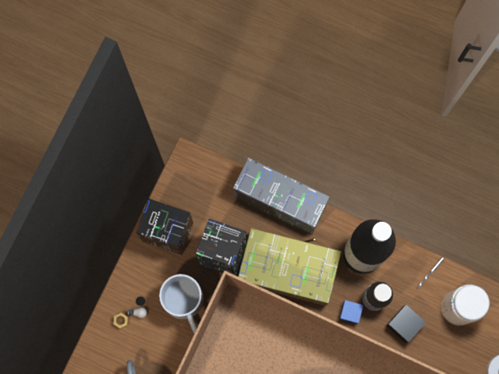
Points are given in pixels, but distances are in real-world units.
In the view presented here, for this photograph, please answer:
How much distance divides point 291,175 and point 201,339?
3.278 ft

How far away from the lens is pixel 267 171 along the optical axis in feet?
6.388

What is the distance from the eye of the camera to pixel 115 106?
5.924 ft

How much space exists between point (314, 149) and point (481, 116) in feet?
1.556

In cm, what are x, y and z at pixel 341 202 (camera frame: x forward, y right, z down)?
(289.2, 25.1, 4.4)

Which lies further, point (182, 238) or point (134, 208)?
point (134, 208)

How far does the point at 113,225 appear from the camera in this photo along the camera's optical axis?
225.8cm

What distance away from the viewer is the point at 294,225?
2.015 metres

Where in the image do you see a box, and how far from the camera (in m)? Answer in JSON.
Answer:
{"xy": [289, 266], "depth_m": 1.947}

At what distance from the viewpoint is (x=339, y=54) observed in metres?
2.972

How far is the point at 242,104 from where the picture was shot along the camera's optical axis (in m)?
2.945

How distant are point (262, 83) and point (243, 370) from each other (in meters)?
1.171

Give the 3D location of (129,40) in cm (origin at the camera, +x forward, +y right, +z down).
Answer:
(298.1, -33.8, -41.5)

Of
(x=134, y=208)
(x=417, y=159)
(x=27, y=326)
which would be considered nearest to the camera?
(x=27, y=326)

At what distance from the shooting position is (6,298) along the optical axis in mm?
1680

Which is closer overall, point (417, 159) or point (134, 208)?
point (134, 208)

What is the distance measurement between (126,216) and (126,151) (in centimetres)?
33.6

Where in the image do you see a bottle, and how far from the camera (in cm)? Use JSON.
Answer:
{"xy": [376, 296], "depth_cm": 186.1}

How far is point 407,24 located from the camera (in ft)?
9.803
